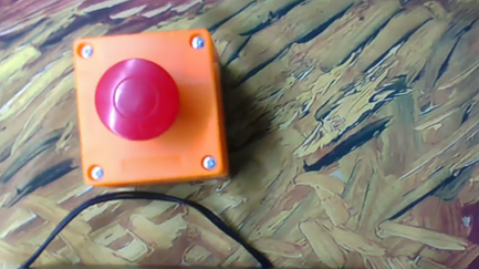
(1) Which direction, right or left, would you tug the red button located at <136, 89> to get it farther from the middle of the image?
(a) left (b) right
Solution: a
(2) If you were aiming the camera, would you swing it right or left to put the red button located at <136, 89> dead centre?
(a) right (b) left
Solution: b
